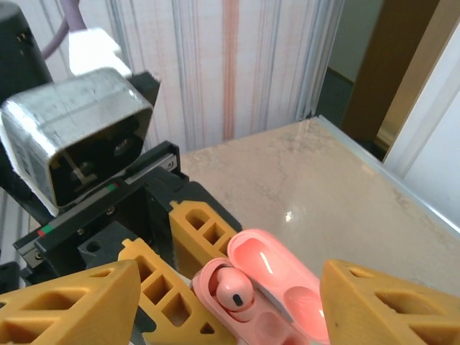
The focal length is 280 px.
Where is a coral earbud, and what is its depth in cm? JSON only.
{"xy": [235, 289], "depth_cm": 11.2}
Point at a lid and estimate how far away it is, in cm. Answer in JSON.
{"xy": [257, 254], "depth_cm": 12.0}
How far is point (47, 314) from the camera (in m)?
0.06
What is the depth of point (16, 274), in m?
0.45
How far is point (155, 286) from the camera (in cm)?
12.1
